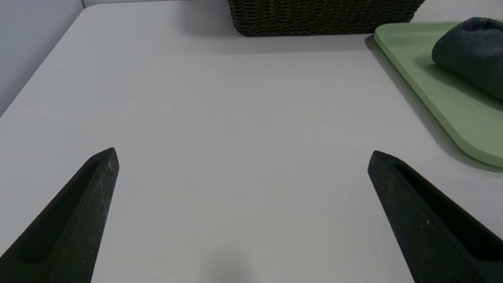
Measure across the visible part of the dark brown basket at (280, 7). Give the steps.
Actual size ~ 24.2 cm
Edges: (230, 7), (418, 7)
Apparent size = 418 - 230 = 188 px
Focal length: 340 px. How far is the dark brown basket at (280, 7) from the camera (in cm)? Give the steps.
Distance from the camera = focal length * actual size / apparent size = 340 * 24.2 / 188 = 43.8 cm
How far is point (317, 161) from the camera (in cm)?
28.1
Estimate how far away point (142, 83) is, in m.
0.385
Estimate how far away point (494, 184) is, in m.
0.255
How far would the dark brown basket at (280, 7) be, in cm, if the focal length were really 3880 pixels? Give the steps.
Distance from the camera = focal length * actual size / apparent size = 3880 * 24.2 / 188 = 499.4 cm
